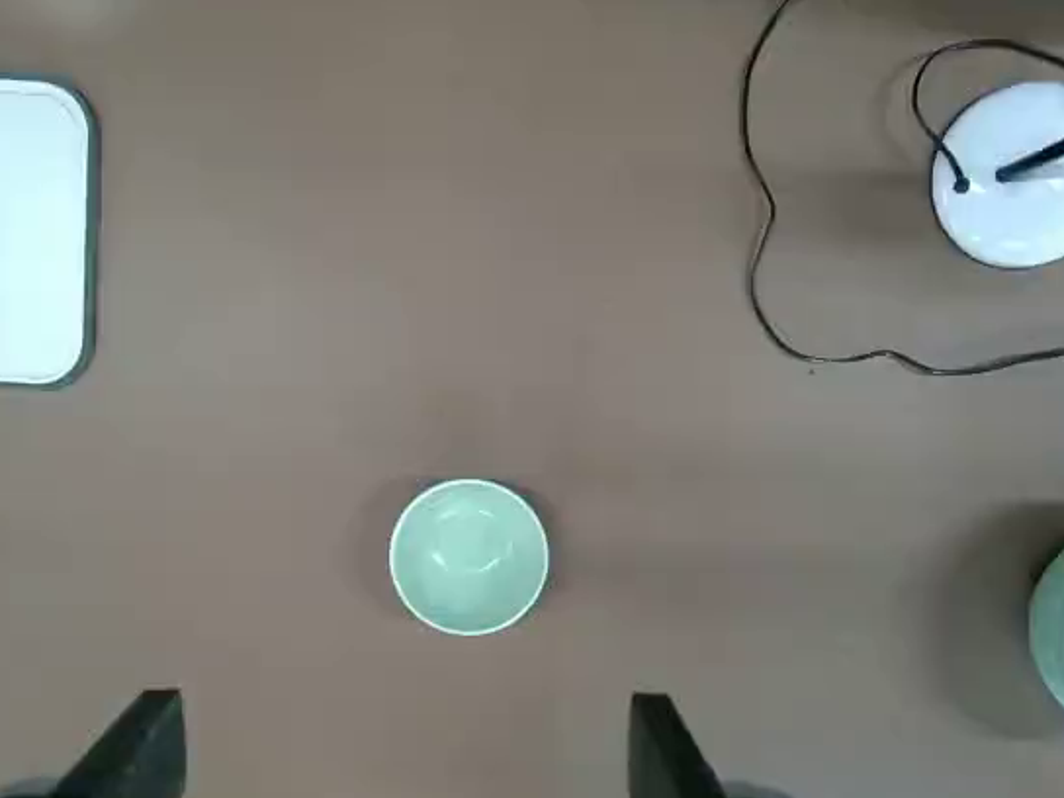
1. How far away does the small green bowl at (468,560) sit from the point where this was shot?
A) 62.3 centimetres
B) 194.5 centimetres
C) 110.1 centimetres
A
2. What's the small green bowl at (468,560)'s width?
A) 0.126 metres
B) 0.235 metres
A
